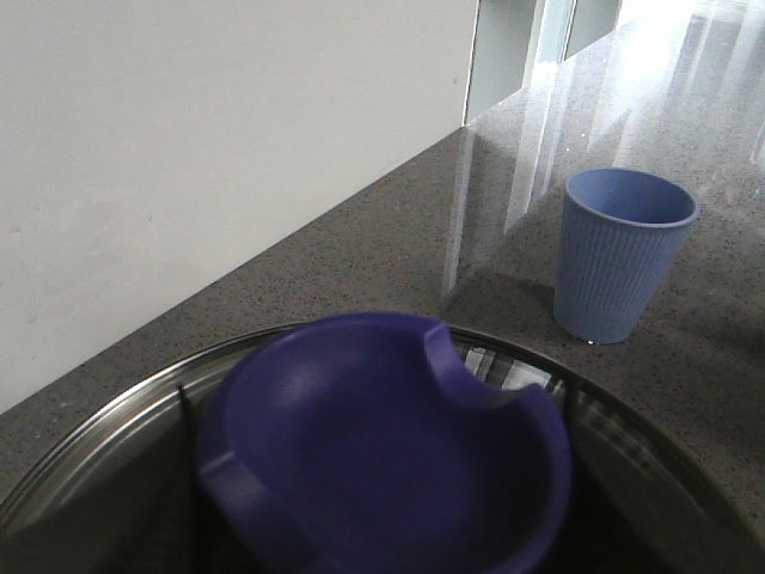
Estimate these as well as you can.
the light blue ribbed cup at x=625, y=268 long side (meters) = 0.12
